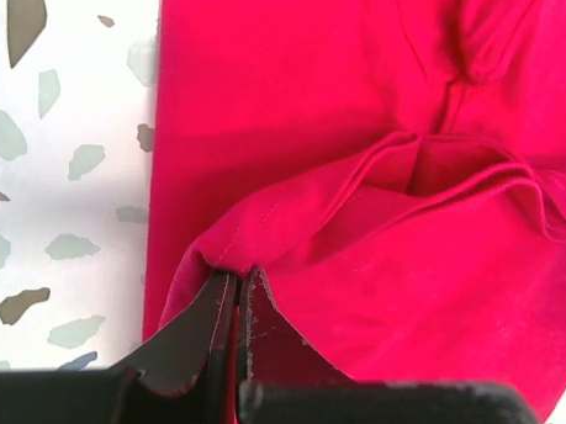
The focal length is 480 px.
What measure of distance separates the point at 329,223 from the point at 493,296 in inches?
4.12

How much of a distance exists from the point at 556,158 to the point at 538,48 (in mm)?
54

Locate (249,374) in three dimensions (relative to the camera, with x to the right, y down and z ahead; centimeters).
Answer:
(-0.5, 2.4, 7.3)

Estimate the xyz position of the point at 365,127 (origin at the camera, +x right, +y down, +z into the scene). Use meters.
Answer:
(0.033, -0.034, 0.195)

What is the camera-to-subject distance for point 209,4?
0.156 metres

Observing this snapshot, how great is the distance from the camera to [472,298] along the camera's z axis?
0.229 meters

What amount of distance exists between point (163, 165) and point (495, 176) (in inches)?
5.19

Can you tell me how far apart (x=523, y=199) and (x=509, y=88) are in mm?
48

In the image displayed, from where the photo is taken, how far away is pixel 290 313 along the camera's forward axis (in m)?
0.191

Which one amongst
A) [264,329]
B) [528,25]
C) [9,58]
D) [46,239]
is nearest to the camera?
[264,329]

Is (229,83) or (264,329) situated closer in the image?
(264,329)

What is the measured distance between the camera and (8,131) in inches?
5.81

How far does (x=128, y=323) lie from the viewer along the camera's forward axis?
0.188 meters

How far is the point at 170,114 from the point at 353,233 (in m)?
0.079

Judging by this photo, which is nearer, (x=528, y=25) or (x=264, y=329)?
(x=264, y=329)

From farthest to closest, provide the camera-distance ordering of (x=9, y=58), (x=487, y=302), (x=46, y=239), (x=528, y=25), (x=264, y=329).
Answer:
(x=487, y=302) > (x=528, y=25) > (x=46, y=239) > (x=9, y=58) > (x=264, y=329)

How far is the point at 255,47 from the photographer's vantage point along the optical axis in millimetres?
167

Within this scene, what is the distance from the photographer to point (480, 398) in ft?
0.112

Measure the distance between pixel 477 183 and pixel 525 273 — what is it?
0.212 ft

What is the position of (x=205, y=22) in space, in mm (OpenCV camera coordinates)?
(-26, -63, 158)

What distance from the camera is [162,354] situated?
8.1 cm

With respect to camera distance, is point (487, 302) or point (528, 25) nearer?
point (528, 25)

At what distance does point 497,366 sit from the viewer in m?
0.249
